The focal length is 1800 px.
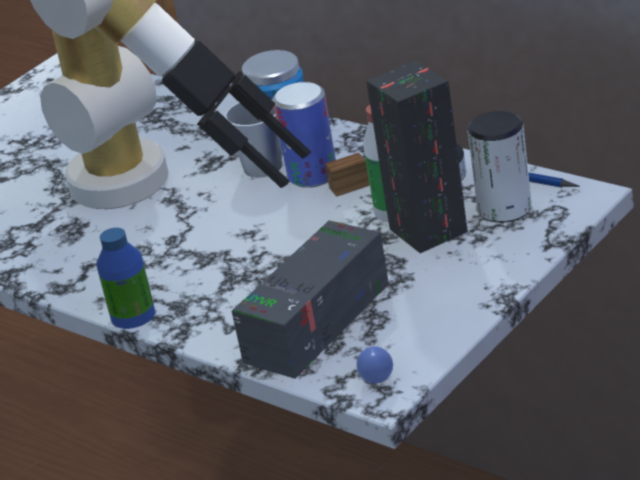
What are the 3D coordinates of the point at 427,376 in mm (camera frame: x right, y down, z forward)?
(116, 147, 1939)

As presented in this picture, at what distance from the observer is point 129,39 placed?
2046 mm

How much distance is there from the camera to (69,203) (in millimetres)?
2367

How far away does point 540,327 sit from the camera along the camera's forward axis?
282.3 centimetres

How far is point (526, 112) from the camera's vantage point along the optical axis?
2604 mm

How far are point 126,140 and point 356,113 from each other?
23.34 inches

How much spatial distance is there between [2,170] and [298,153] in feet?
1.74

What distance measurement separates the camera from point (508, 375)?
2929mm

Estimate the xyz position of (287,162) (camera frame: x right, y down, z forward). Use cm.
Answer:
(-4.2, -9.9, 229.8)

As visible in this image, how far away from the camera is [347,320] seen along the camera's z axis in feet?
6.68

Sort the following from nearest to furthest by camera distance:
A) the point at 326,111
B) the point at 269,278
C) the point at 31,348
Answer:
the point at 269,278, the point at 326,111, the point at 31,348

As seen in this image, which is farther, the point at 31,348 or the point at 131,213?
the point at 31,348

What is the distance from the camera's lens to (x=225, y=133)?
206.7 cm

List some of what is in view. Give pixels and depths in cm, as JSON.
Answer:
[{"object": "ball", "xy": [374, 365], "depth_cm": 191.7}]

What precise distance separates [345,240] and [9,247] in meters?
0.49

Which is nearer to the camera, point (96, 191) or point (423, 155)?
point (423, 155)

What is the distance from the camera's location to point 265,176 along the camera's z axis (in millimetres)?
2346

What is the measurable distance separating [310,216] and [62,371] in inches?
55.49
